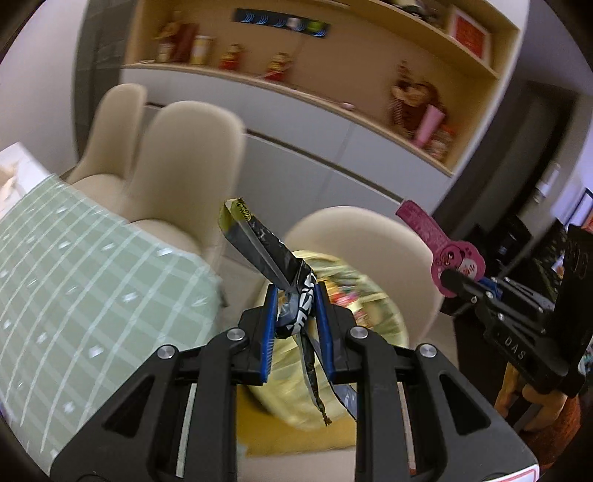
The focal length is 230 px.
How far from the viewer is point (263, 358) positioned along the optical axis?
0.067 metres

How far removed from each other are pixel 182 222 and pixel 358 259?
0.648 meters

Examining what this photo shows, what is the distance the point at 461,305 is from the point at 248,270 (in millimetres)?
1826

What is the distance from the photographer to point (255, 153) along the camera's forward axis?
0.865m

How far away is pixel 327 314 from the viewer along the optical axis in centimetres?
8.9

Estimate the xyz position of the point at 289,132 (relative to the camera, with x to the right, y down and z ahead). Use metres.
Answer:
(-0.018, -0.385, 0.786)

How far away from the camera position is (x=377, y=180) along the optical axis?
802 millimetres

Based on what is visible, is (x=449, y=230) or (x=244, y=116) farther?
(x=449, y=230)

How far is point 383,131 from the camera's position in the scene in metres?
0.689

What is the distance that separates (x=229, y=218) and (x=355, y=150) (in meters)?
0.766

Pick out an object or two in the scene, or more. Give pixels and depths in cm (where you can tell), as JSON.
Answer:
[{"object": "black snack wrapper", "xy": [267, 252], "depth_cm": 10.8}, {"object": "yellow-lined trash bin", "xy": [355, 296]}]

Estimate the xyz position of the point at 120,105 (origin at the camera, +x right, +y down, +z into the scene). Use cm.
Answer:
(-75.8, -56.7, 64.5)

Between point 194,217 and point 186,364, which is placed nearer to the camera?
point 186,364

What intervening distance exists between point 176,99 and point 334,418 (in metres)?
1.175

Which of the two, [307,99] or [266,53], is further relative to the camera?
[266,53]

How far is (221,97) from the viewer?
756 mm

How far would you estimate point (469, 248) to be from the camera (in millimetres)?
146

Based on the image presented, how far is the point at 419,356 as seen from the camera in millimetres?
60
